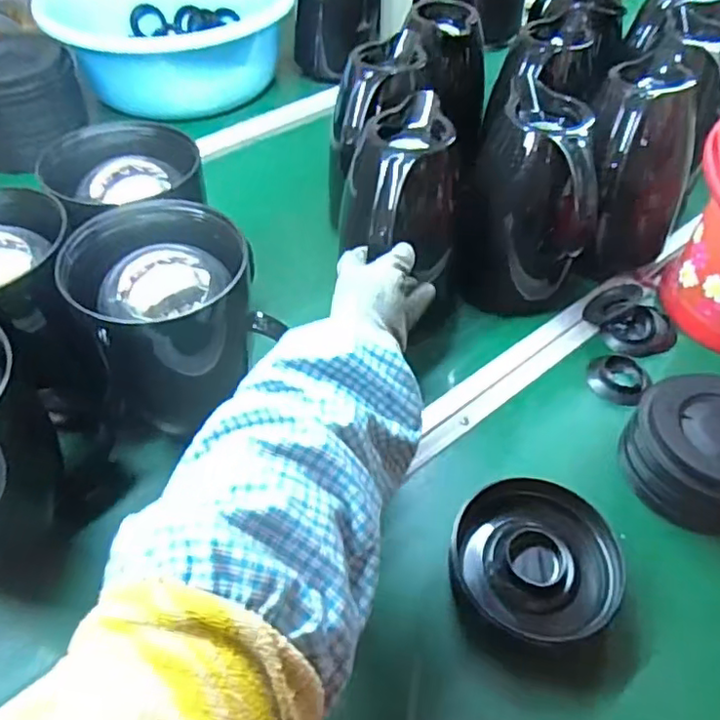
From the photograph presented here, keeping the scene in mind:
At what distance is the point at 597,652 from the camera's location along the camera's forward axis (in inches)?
17.20

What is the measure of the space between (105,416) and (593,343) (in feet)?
1.570

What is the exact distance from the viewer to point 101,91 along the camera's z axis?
0.868 metres

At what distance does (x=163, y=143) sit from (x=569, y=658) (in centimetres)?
53.3

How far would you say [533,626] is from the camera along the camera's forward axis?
0.435 meters

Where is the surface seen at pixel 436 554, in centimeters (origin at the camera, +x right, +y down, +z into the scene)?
(6.1, 15.4, 48.0)

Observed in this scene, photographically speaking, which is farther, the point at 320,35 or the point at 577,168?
the point at 320,35

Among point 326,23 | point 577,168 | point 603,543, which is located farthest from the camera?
point 326,23

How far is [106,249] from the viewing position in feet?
1.505

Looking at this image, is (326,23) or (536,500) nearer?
(536,500)

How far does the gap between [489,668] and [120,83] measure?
0.882m

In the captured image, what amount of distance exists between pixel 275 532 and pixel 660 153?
0.556m

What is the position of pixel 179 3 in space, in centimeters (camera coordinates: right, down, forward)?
(-31.4, -61.9, 105.4)

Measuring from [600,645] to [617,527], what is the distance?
96 millimetres

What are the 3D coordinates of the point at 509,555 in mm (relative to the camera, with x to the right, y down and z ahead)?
(112, 147, 455)

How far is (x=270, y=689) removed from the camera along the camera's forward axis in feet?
0.731

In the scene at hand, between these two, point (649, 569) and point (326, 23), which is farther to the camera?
point (326, 23)

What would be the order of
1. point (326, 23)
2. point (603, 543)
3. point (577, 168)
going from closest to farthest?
point (603, 543) → point (577, 168) → point (326, 23)

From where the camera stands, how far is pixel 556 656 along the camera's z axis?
1.447 feet

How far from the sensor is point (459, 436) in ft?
1.813

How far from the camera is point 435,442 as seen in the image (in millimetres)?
543

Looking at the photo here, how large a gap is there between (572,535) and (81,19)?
102.6 centimetres

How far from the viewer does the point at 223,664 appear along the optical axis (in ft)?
0.712
